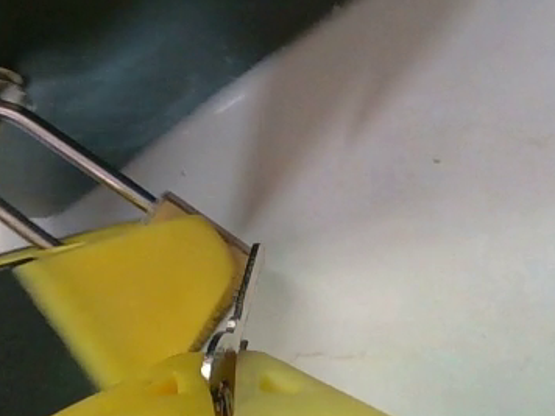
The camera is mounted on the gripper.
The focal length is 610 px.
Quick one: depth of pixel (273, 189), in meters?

0.145 meters

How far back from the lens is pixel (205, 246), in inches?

4.9 inches

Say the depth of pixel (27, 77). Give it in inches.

5.0 inches

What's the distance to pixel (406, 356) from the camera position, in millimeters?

118 millimeters

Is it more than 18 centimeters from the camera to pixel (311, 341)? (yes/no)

no

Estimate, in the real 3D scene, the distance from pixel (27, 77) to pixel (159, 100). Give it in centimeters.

3.7 centimeters

